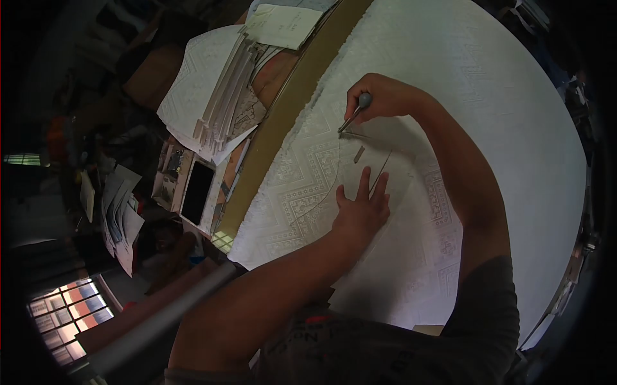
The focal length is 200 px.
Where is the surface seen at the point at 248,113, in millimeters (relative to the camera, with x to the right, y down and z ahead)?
(-132, -173, 423)

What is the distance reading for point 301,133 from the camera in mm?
393

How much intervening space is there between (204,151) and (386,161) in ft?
1.304

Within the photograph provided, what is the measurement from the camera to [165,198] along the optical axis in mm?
485

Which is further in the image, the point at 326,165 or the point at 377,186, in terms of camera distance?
the point at 326,165

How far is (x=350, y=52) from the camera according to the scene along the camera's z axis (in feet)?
1.200

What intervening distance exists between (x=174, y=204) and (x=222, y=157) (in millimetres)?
196

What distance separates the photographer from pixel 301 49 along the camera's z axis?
402 millimetres

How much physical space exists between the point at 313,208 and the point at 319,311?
22.9cm

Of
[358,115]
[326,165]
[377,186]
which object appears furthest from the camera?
[326,165]

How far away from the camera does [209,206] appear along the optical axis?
18.03 inches

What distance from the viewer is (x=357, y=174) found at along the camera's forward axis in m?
0.373

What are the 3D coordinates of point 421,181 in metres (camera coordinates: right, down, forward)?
(0.235, -0.012, 0.351)

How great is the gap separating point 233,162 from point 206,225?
18.0 centimetres

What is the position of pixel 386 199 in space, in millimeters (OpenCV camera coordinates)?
(150, 22, 346)

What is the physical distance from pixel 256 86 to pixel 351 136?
0.847 feet

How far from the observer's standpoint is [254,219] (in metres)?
0.415

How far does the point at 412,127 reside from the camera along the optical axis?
35.1cm

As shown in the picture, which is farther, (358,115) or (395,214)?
(395,214)

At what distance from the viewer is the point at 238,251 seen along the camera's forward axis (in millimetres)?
424

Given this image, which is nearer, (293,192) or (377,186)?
(377,186)

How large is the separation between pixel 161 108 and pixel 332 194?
1.469 feet

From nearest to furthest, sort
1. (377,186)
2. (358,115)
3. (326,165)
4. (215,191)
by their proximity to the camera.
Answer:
(358,115), (377,186), (326,165), (215,191)
